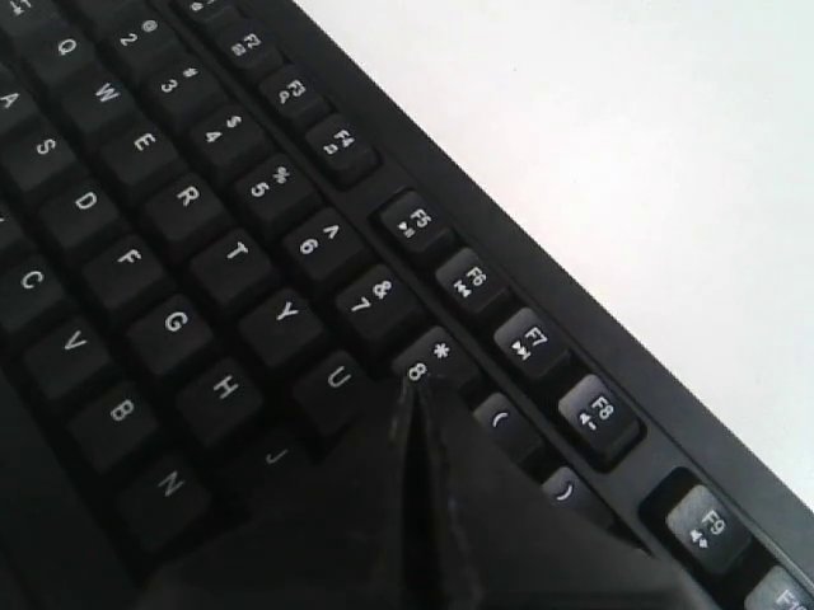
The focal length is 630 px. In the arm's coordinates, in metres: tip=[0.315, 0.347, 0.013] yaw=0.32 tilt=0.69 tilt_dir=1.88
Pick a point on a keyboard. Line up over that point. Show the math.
Keyboard: pixel (242, 244)
Where the gripper would land: (413, 457)
Offset right in the picture ≈ -0.039 m
Offset up in the picture ≈ 0.045 m
Picture right, in the arm's axes = (cos(yaw), sin(yaw)) = (cos(0.32), sin(0.32)) = (0.949, 0.315)
Picture up, in the arm's axes = (-sin(yaw), cos(yaw)) = (-0.315, 0.949)
Move = offset right × picture right + offset up × picture up = -0.039 × (0.949, 0.315) + 0.045 × (-0.315, 0.949) = (-0.051, 0.030) m
Target = tip + move = (0.315, 0.347) + (-0.051, 0.030) = (0.264, 0.377) m
Distance to move = √((-0.051)² + 0.030²) = 0.059 m
Lined up to begin with (within 0.02 m)? 0.059 ≥ 0.02, so no
